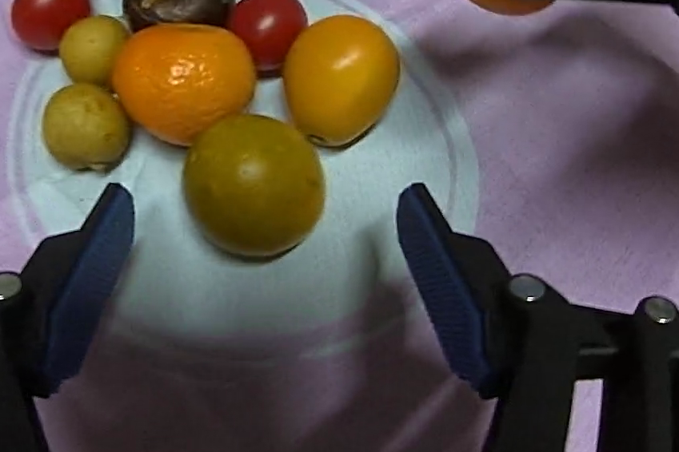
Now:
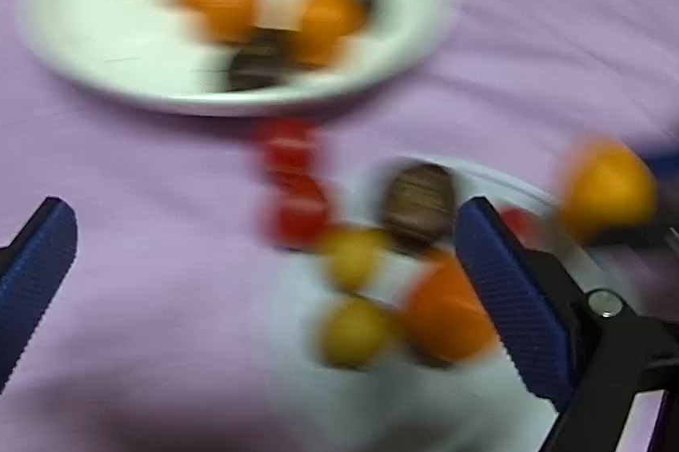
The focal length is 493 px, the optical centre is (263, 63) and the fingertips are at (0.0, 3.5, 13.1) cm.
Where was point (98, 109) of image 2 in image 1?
out of view
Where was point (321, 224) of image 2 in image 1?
[68, 19]
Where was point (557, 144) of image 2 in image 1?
out of view
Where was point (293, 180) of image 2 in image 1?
out of view
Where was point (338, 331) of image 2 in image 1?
[55, 116]
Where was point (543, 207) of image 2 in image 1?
[329, 4]
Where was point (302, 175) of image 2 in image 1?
out of view
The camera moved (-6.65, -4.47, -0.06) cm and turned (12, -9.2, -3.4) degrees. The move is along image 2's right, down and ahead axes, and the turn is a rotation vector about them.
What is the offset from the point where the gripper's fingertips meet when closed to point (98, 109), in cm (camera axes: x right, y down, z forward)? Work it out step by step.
In image 1: out of view, so can't triangulate
Depth ≈ 24.3 cm
Right of the camera ≈ -8.5 cm
Down from the camera ≈ 2.4 cm
From the fingertips = (right, down, depth) - fingertips = (-8.5, 2.4, 24.3) - (0.0, 3.5, 13.1) = (-8.5, -1.1, 11.2) cm
Between the fingers? no
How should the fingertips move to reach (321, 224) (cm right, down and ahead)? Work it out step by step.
In image 1: (68, 19)
Lens distortion: too large to triangulate
Depth ≈ 17.5 cm
Right of the camera ≈ 2.1 cm
Down from the camera ≈ 6.0 cm
From the fingertips = (right, down, depth) - fingertips = (2.1, 6.0, 17.5) - (0.0, 3.5, 13.1) = (2.1, 2.5, 4.4) cm
Between the fingers? no
